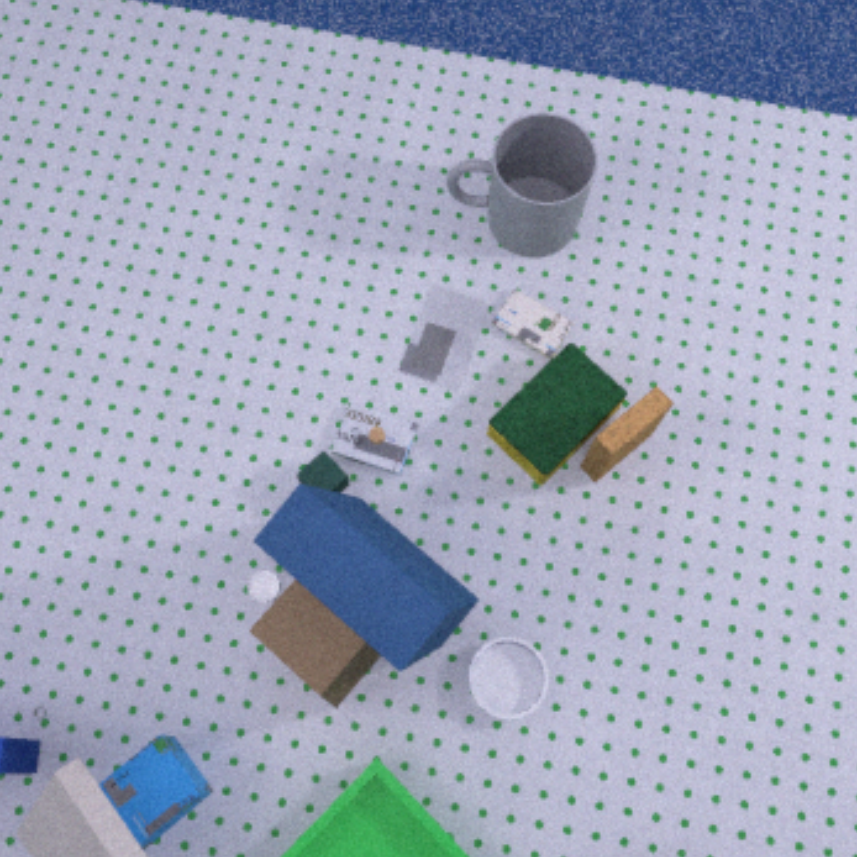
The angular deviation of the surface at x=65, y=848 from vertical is 38°.
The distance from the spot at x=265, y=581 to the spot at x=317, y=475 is 9.3 cm.
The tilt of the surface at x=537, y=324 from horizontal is 0°.
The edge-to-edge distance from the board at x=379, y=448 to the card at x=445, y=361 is 4.1 cm.
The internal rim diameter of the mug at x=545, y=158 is 8.1 cm.
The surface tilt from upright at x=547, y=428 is 90°.
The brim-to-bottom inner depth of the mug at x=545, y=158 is 9.5 cm.
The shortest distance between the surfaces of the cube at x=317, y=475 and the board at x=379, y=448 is 0.6 cm.
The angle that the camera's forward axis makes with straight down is 17°.
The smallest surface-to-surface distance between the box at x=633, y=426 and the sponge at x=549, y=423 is 1.0 cm.
